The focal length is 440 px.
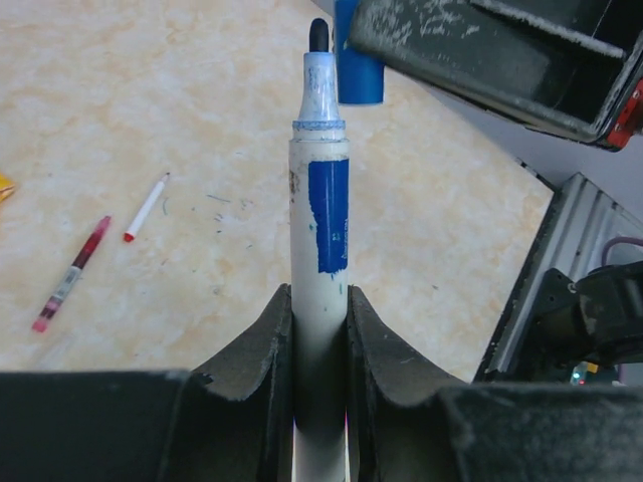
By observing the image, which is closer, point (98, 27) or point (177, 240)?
point (177, 240)

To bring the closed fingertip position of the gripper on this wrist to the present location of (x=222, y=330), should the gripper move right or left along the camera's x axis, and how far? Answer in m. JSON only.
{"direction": "left", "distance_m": 0.091}

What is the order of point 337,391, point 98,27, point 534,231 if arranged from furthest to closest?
point 534,231 > point 98,27 > point 337,391

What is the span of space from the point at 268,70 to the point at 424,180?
24.9 centimetres

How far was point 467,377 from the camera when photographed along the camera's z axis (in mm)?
461

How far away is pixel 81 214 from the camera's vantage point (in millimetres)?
402

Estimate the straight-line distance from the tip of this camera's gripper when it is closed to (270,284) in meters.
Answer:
0.290

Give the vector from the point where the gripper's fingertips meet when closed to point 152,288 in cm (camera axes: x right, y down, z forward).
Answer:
(-15.4, 2.4, 24.5)

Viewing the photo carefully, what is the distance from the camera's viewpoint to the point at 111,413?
0.033 meters

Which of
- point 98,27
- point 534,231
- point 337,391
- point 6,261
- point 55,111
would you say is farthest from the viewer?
point 534,231

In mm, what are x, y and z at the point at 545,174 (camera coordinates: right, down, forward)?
(370, -111, 715)

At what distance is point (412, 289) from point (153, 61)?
0.403 m

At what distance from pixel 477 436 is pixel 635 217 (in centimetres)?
80.1

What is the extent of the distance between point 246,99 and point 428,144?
255 mm

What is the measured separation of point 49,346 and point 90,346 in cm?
3.0

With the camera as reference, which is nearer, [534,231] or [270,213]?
[270,213]

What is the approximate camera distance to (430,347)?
0.462 metres

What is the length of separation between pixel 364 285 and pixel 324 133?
0.381m

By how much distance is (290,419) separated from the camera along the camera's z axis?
0.398 ft

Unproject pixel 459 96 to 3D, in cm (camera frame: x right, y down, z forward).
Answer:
(4.4, -4.5, 13.6)

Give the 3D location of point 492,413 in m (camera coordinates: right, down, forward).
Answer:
(0.014, 0.014, 0.035)

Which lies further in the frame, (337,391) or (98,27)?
(98,27)

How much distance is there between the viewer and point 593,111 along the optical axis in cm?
12.7

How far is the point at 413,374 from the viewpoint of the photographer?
0.080 meters

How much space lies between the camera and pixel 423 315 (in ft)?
1.566

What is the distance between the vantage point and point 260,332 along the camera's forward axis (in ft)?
0.340

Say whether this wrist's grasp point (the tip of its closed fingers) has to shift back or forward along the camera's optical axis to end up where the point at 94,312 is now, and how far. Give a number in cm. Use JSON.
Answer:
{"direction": "forward", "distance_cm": 22.0}
